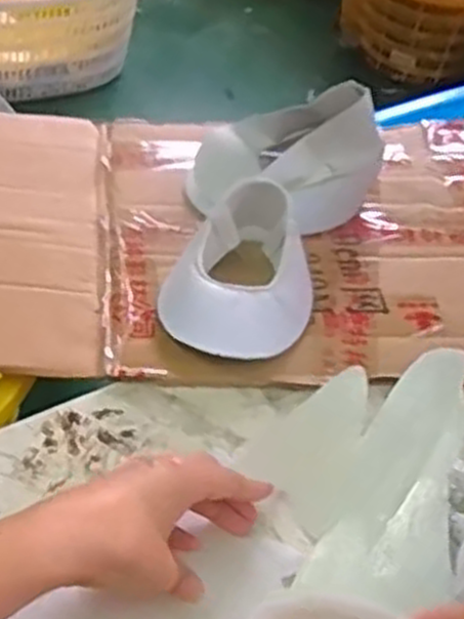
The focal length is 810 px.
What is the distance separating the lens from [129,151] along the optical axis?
2.466ft

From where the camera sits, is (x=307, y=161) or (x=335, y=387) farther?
(x=307, y=161)

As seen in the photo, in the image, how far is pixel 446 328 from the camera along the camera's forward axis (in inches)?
24.99

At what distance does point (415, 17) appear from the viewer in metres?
2.469

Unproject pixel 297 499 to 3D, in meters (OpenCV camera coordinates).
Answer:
(0.039, 0.115, 0.492)

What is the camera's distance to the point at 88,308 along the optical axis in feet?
1.973

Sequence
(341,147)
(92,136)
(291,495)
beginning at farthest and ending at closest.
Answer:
(92,136) → (341,147) → (291,495)

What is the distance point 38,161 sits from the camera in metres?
0.714

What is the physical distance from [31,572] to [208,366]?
0.843 feet

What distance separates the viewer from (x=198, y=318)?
0.592 metres

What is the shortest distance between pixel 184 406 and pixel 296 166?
23.3 cm

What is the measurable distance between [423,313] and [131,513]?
13.16 inches

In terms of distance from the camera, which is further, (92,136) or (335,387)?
(92,136)

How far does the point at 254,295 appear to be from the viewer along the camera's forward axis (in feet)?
1.962

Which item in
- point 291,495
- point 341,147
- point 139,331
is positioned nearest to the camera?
point 291,495

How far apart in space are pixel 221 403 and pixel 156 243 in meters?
0.167

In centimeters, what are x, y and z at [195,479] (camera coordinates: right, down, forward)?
(-2.0, 9.1, 43.1)

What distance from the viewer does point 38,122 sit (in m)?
0.767

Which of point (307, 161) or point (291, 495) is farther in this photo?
point (307, 161)

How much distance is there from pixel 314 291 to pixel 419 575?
9.98 inches

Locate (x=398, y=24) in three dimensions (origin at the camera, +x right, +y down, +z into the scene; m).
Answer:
(0.455, -0.794, 2.489)

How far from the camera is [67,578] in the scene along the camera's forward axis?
0.364 meters

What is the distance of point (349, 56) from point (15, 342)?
7.714 ft
